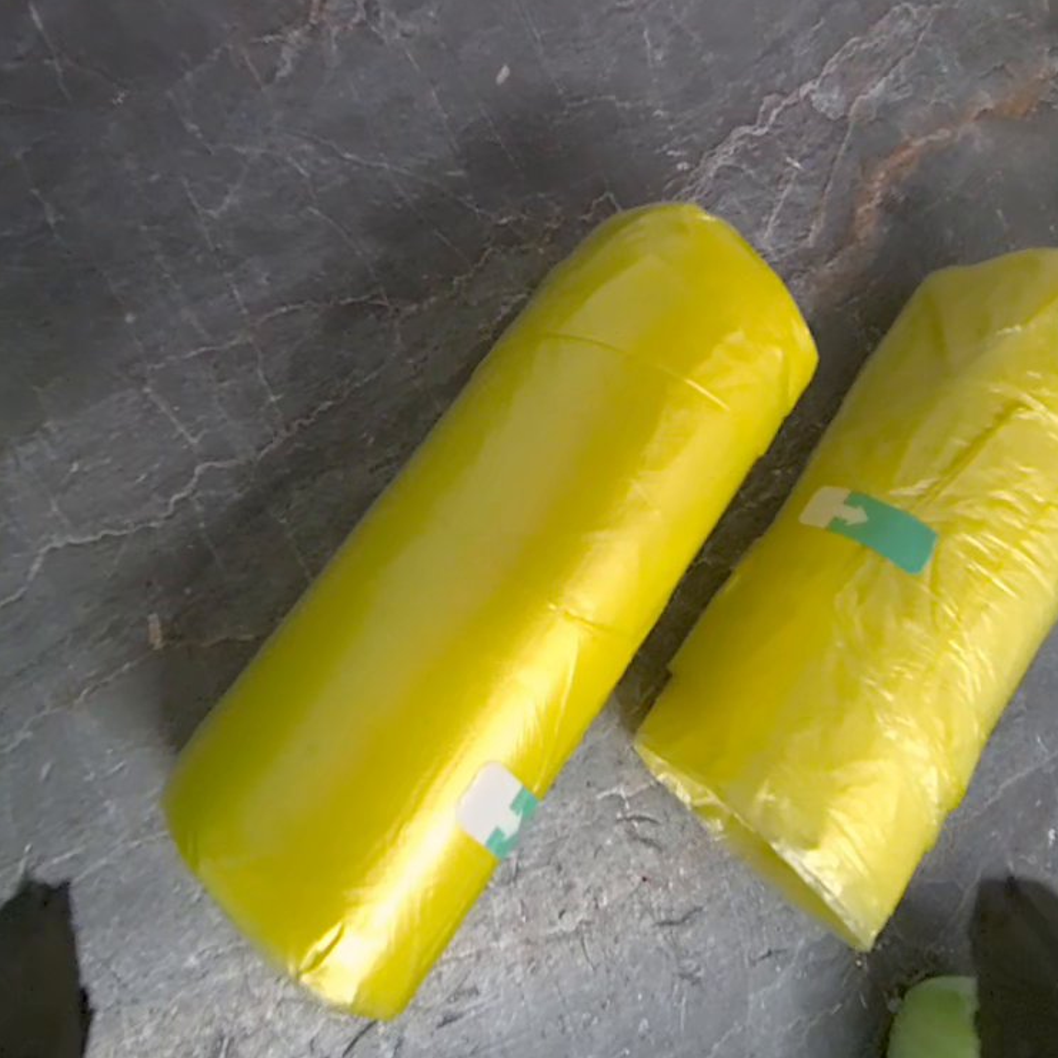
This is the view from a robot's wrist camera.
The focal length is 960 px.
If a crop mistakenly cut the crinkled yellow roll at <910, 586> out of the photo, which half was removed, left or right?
Right.
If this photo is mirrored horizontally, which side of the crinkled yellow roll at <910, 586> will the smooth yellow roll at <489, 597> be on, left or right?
Right.
